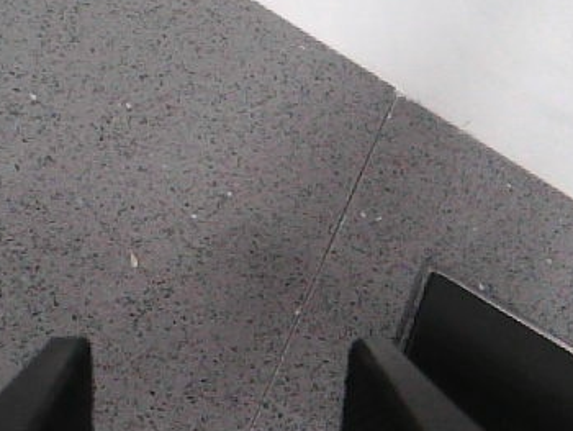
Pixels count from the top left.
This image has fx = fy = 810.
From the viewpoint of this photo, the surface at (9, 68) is 43.3 cm away.
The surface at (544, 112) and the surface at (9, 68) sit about 30.7 cm from each other.
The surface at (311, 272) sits 45.3 cm from the camera.
